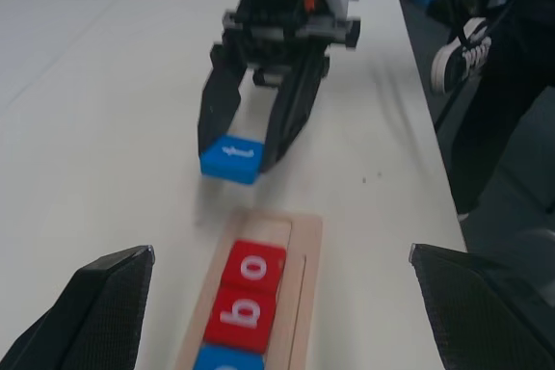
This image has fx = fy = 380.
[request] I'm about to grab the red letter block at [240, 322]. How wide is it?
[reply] The width of the red letter block at [240, 322] is 3.0 cm.
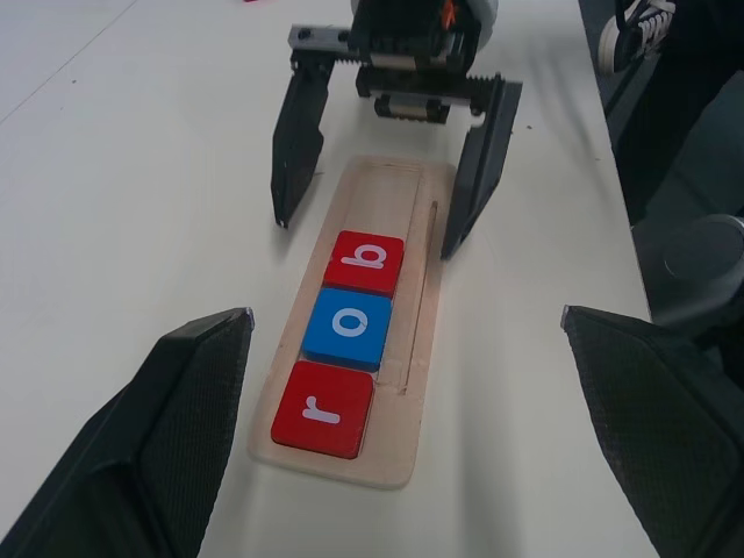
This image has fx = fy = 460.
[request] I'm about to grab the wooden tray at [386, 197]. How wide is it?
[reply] The width of the wooden tray at [386, 197] is 6.0 cm.
